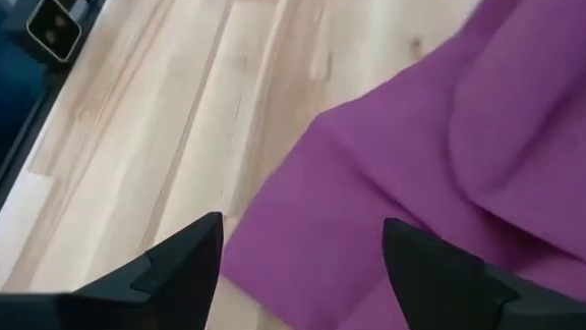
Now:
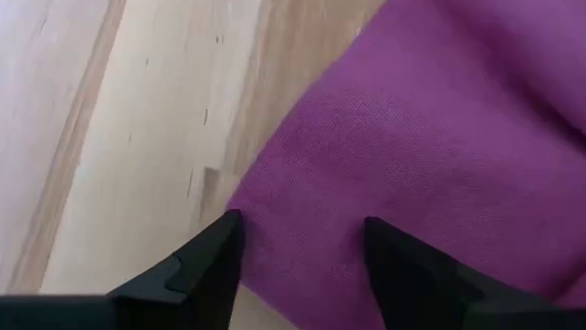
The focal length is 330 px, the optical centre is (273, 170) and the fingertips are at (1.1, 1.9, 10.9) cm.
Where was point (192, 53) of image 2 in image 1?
[217, 164]
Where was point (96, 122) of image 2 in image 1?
[170, 199]
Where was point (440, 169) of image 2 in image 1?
[322, 218]
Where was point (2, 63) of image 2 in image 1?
[132, 172]
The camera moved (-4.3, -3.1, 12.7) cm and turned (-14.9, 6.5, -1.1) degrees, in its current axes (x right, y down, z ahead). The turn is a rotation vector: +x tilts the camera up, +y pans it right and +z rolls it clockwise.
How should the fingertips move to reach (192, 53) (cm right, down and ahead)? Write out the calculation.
Match in image 1: (217, 164)
Lens distortion: small
With the camera's turn undone = (217, 164) rotated by (14.9, -6.5, 1.1) degrees = (175, 73)
Shift in y = 73 − 53 = 20 px
Pixels from centre = 73 − 170 = -97 px
Depth = (focal length × move down − pixels from centre × move ahead) ÷ shift = (330 × (-3.1) − (-97) × 12.7) ÷ 20 = (-1023 − (-1231.9)) ÷ 20 = 208.9 ÷ 20 = 10.4 cm
Right of the camera = (x − centre x) × depth ÷ focal length = (192 − 273) × 10.4 ÷ 330 = -2.6 cm
Down from the camera = (y − centre y) × depth ÷ focal length = (53 − 170) × 10.4 ÷ 330 = -3.7 cm
Offset = (right, down, depth) − fingertips = (-2.6, -3.7, 10.4) − (1.1, 1.9, 10.9) = (-3.7, -5.6, -0.5) cm
Between the fingers? no
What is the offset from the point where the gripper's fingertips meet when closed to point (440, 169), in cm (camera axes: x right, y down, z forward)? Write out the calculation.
Match in image 1: (322, 218)
Lens distortion: small
With the camera's turn undone = (322, 218) rotated by (14.9, -6.5, 1.1) degrees = (284, 132)
Shift in x = 284 − 440 = -156 px
Pixels from centre = 284 − 273 = 11 px
Depth = (focal length × move right − pixels from centre × move ahead) ÷ shift = (330 × (-4.3) − 11 × 12.7) ÷ (-156) = (-1419 − 139.7) ÷ (-156) = -1558.7 ÷ (-156) = 10.0 cm
Right of the camera = (x − centre x) × depth ÷ focal length = (440 − 273) × 10.0 ÷ 330 = 5.1 cm
Down from the camera = (y − centre y) × depth ÷ focal length = (169 − 170) × 10.0 ÷ 330 = 0.0 cm
Offset = (right, down, depth) − fingertips = (5.1, 0.0, 10.0) − (1.1, 1.9, 10.9) = (4.0, -1.9, -0.9) cm
Between the fingers? no
